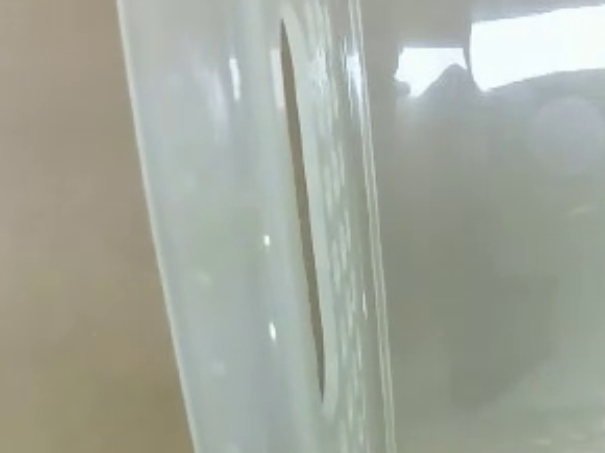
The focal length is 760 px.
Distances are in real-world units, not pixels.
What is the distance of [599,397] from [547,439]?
0.017 metres

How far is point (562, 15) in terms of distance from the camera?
15.4cm

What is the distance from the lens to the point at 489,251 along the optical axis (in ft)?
0.562

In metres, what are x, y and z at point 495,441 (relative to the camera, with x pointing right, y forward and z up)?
(0.050, 0.185, -0.055)

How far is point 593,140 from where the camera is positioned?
0.160 metres

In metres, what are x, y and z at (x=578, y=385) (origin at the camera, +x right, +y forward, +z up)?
(0.069, 0.177, -0.039)

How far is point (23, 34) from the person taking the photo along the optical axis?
17.4 cm

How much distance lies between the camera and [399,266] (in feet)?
0.589

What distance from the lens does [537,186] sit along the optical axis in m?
0.165

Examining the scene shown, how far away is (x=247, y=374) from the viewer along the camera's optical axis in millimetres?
81

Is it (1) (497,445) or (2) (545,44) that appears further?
(1) (497,445)

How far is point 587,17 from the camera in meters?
0.153

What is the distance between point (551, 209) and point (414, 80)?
4.3 cm

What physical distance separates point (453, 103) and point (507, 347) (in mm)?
60

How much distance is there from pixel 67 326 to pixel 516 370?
0.117 metres

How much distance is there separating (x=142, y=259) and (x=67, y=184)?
0.027 meters

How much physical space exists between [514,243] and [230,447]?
0.349ft

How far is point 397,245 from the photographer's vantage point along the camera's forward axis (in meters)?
0.178

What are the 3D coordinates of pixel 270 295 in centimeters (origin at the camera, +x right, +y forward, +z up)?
(-0.3, 8.0, -0.7)

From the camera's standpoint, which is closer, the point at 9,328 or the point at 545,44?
the point at 545,44
